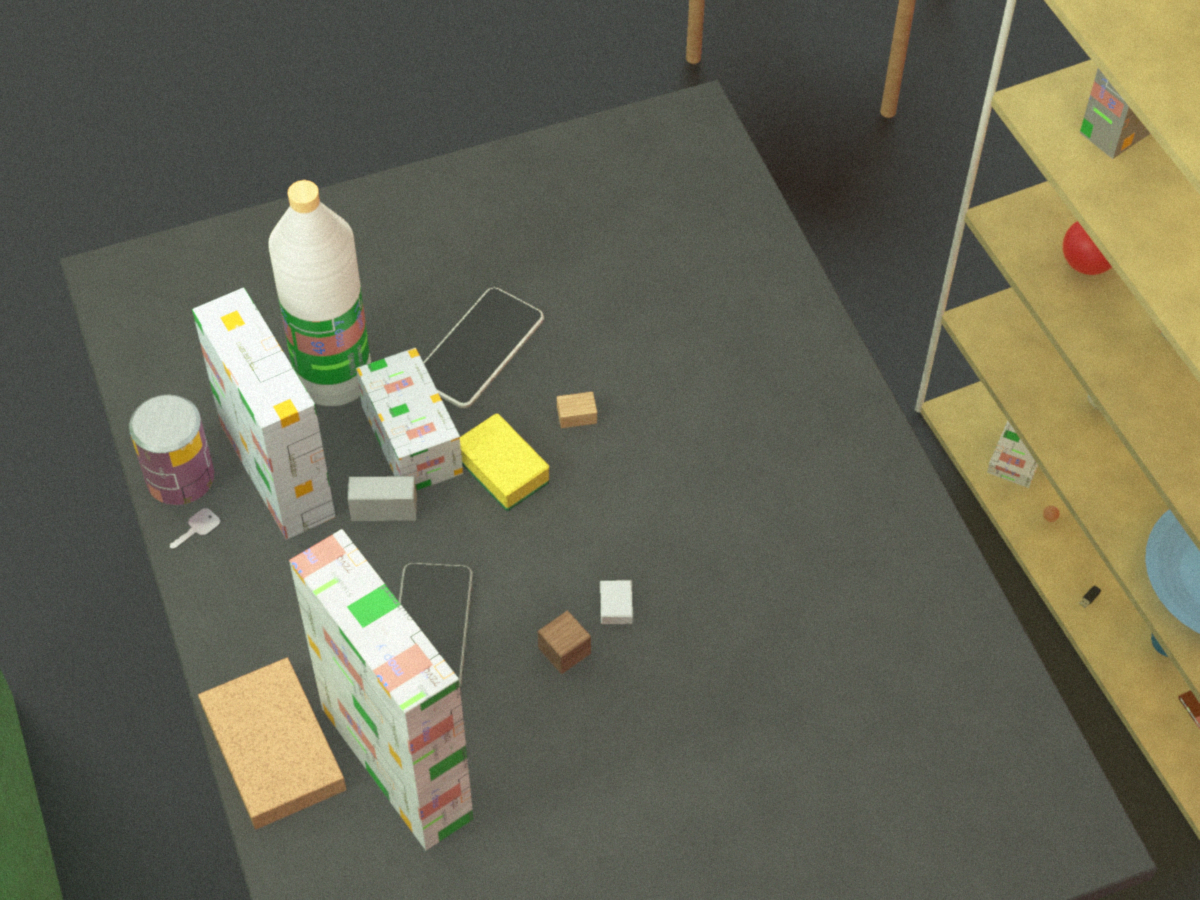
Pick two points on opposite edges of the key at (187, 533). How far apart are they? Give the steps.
Physical size: about 5.8 cm
Edge pixels: (170, 547), (214, 514)
Size in the image = sqrt((214 - 170)^2 + (547 - 514)^2) = 55 px
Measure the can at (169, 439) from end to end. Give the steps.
Physical size: about 12.3 cm
Edge pixels: (157, 396), (187, 503)
Size in the image = sqrt((187 - 157)^2 + (503 - 396)^2) = 111 px
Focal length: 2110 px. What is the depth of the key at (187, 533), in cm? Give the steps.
Distance from the camera = focal length * physical size / size in the image = 2110 * 5.8 / 55 = 222.5 cm
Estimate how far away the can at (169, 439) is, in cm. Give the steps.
Distance from the camera = focal length * physical size / size in the image = 2110 * 12.3 / 111 = 233.8 cm
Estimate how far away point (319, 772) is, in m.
2.075
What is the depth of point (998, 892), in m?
2.041
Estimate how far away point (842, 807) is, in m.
2.090
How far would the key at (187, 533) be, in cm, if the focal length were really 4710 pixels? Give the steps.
Distance from the camera = focal length * physical size / size in the image = 4710 * 5.8 / 55 = 496.7 cm
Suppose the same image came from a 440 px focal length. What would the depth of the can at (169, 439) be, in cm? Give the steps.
Distance from the camera = focal length * physical size / size in the image = 440 * 12.3 / 111 = 48.8 cm
